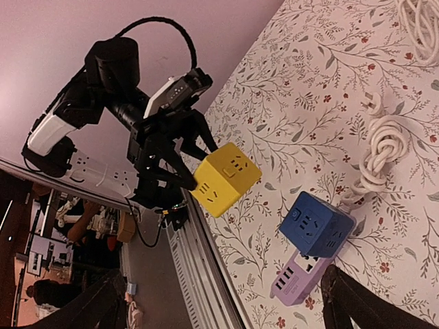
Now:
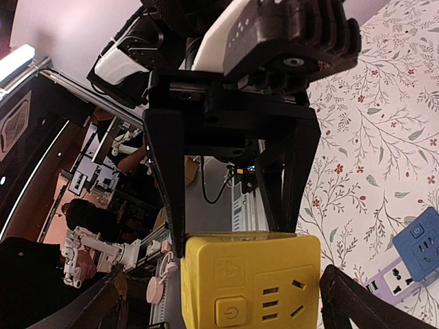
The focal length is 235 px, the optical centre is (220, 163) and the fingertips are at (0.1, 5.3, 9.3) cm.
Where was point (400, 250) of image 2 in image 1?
[287, 234]
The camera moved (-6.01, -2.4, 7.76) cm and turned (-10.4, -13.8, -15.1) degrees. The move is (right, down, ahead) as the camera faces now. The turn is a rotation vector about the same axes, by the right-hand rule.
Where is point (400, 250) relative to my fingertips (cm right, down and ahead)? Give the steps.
Match in image 1: (287, 234)
Lens distortion: too large to triangulate
Depth ≈ 17.9 cm
Right of the camera ≈ 18.4 cm
Down from the camera ≈ 8.9 cm
From the fingertips = (right, down, depth) - fingertips = (18.4, 8.9, 17.9) - (0.1, 5.3, 9.3) = (18.3, 3.6, 8.6) cm
Would the fingertips close on that exact spot? no
